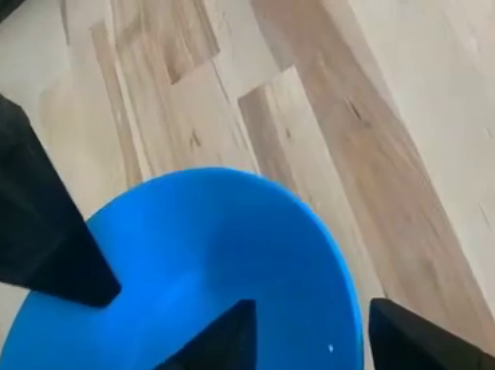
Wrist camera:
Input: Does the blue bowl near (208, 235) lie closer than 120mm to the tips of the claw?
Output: Yes.
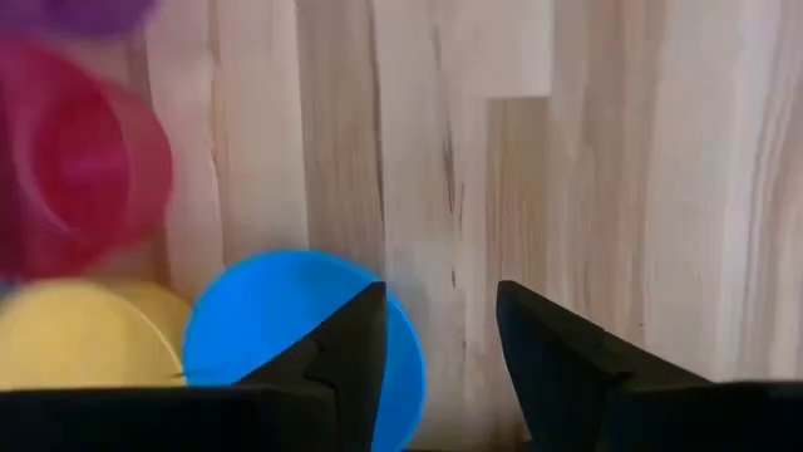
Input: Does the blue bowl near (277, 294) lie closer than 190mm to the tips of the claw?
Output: Yes.
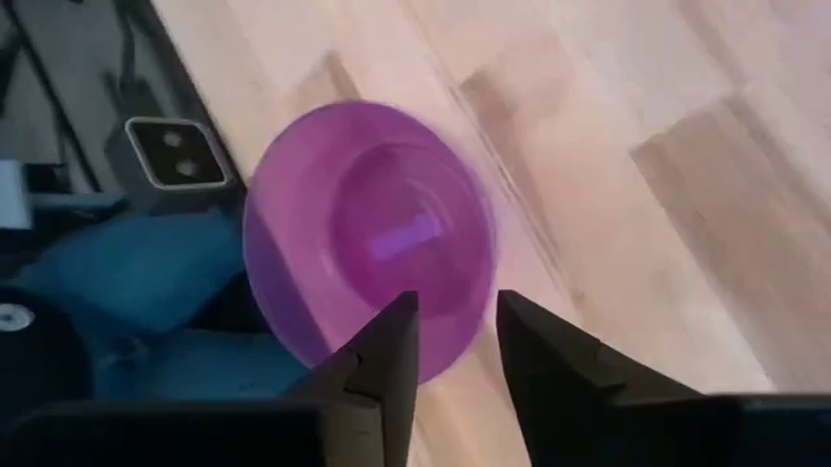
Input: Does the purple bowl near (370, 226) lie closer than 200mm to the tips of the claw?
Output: Yes.
